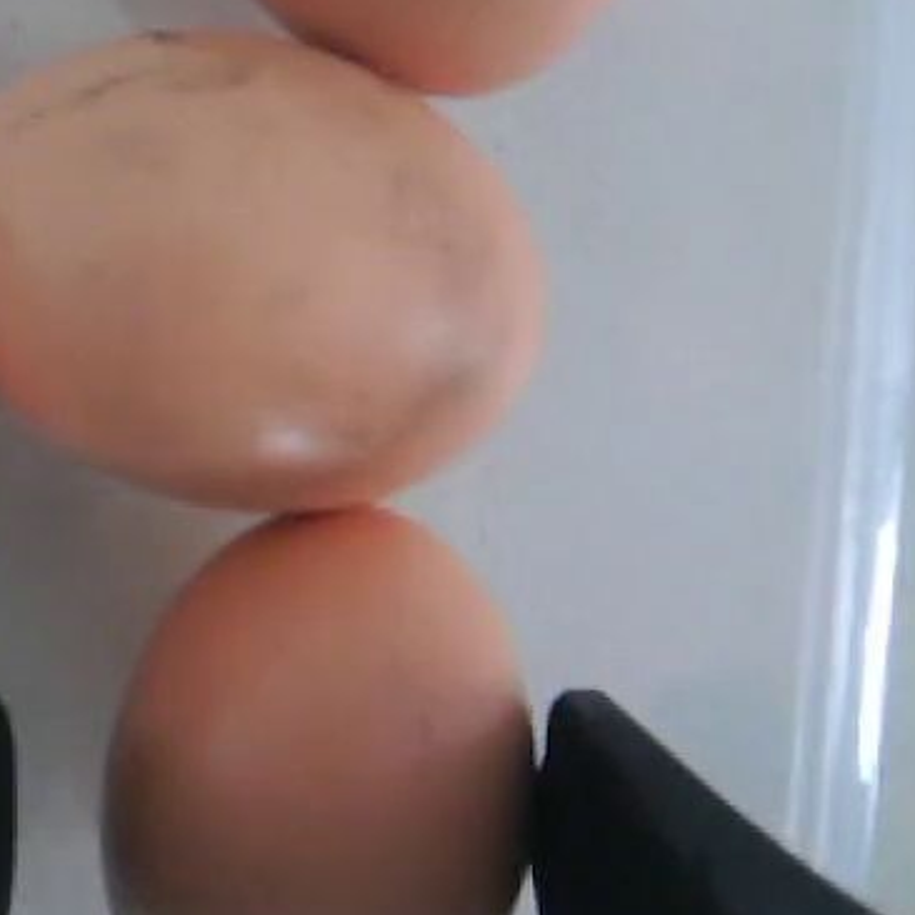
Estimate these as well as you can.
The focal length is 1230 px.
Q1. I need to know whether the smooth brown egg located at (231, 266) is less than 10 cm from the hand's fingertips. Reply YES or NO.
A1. YES

